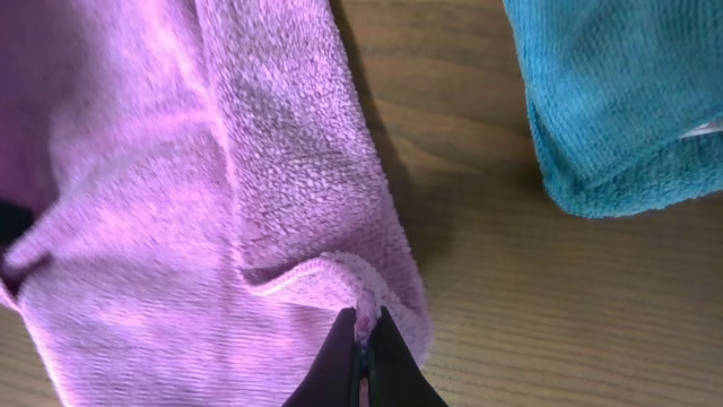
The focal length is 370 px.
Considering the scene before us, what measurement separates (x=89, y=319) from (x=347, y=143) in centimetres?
14.9

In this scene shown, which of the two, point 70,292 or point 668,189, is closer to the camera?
point 668,189

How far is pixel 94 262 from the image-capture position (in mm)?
176

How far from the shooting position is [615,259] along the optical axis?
0.155 m

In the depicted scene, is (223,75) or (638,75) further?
(223,75)

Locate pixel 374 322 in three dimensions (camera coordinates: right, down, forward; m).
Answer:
(0.004, 0.028, 0.084)

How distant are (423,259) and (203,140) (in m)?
0.116

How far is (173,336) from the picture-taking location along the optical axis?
168mm

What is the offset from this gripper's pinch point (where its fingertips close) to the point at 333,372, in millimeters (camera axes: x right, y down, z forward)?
(-4, -4, -30)

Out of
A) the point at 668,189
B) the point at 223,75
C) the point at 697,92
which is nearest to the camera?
the point at 697,92

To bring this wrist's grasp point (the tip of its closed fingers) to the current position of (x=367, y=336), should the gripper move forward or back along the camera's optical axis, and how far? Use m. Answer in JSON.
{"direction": "back", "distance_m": 0.017}

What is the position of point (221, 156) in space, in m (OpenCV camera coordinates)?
(-0.064, -0.021, 0.171)

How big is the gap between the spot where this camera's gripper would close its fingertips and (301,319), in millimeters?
73

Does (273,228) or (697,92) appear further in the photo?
(273,228)

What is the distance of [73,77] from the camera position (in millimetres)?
190

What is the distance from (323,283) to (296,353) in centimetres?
3.9

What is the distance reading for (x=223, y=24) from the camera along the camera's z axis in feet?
0.561

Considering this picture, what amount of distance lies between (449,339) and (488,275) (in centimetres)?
3.4

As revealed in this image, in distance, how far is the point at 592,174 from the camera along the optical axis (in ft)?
0.452

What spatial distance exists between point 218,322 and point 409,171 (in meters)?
0.111

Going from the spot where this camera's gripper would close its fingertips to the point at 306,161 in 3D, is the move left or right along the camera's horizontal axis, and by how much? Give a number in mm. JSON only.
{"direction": "left", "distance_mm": 23}

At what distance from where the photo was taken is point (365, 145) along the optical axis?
0.166 metres

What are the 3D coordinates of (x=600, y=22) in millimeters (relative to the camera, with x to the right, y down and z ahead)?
(80, -59, 120)

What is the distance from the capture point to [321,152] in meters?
0.165

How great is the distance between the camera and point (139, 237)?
17.3 centimetres

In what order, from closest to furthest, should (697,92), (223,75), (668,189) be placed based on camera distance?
(697,92) → (668,189) → (223,75)
